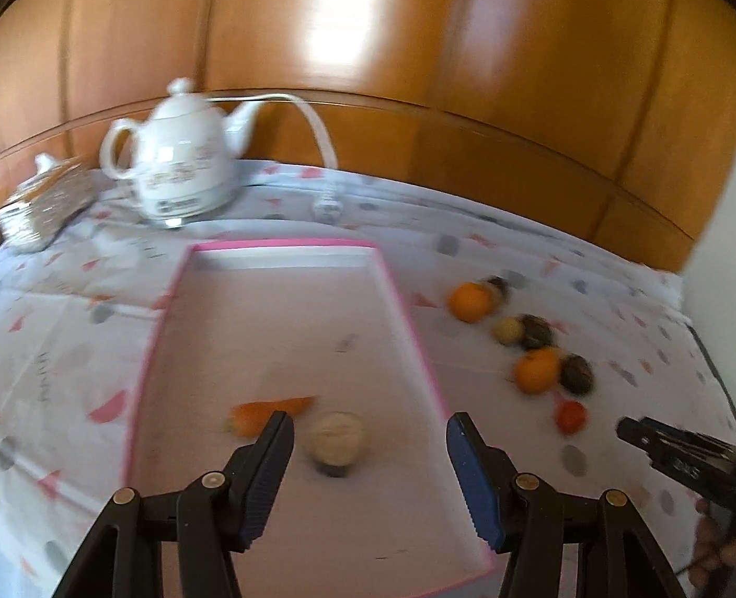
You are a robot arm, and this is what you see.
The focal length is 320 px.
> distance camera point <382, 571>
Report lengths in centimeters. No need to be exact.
13 centimeters
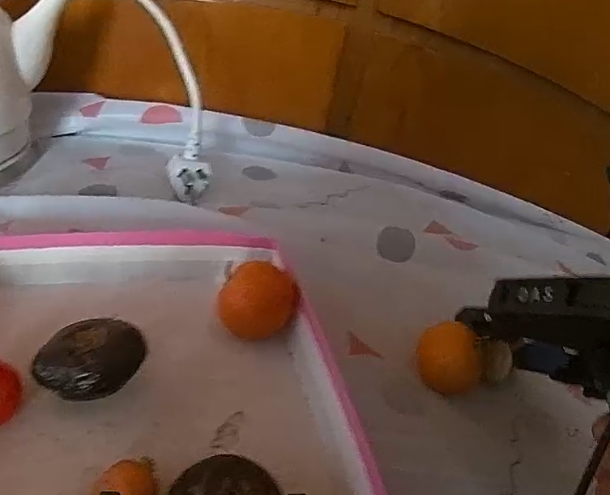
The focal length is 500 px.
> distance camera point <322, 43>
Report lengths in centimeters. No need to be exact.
45 centimeters
